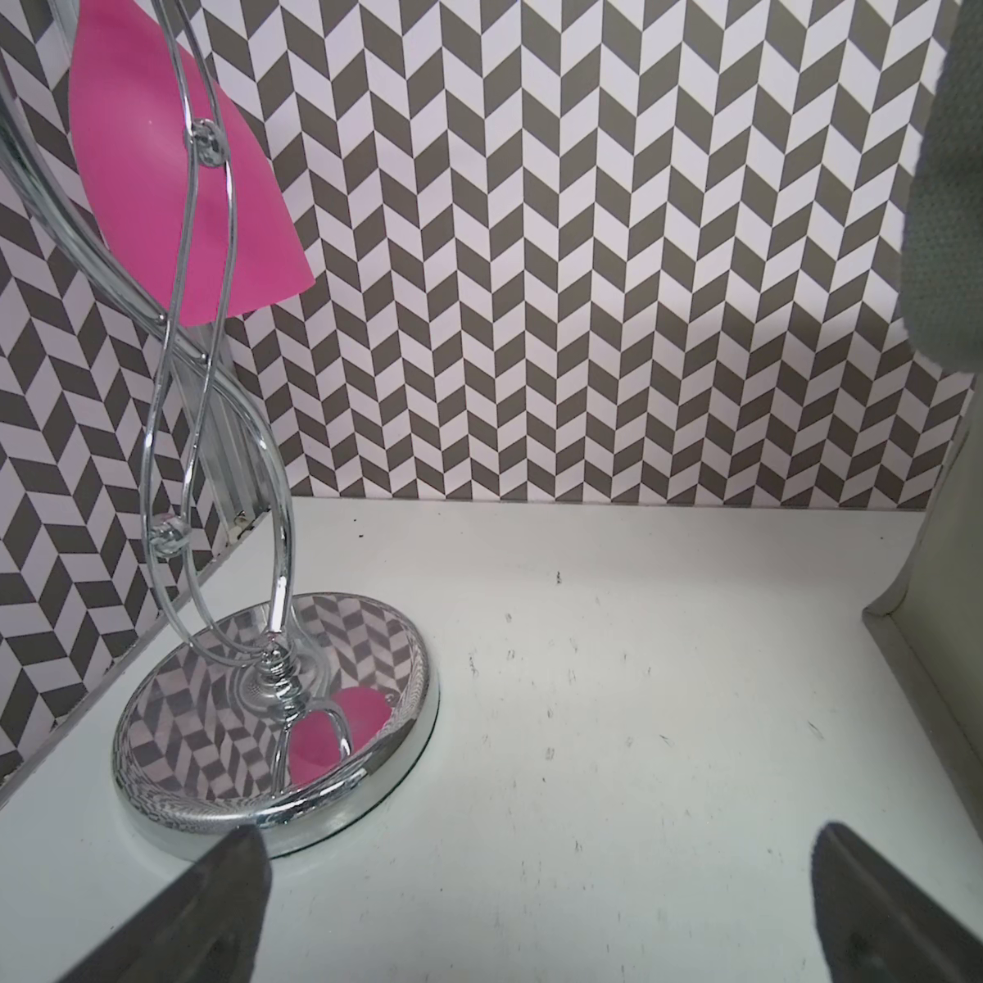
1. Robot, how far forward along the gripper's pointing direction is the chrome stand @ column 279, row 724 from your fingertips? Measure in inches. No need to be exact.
6 inches.
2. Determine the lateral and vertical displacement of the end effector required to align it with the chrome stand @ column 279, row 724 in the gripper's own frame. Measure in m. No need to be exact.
Left: 0.11 metres, down: 0.13 metres.
